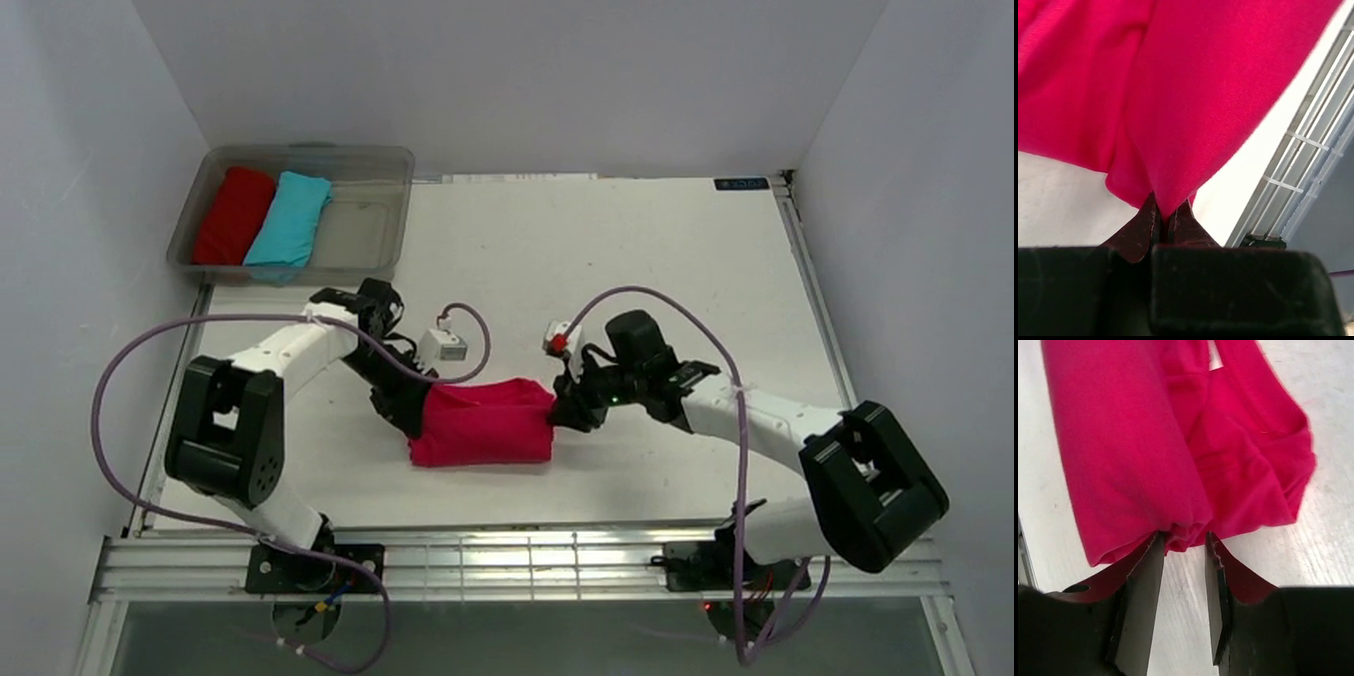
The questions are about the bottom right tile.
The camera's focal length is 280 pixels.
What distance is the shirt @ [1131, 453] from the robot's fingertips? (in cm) approximately 5.6 cm
